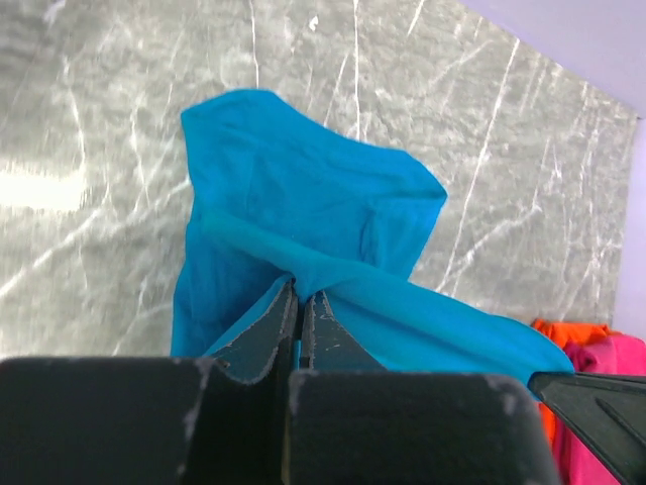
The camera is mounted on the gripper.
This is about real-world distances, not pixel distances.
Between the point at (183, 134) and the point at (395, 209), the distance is 7.9 in.
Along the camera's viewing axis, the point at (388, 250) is 15.0 in out.
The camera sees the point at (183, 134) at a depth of 11.4 in.
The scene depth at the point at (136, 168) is 10.8 in.
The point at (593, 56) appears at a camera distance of 19.6 in.
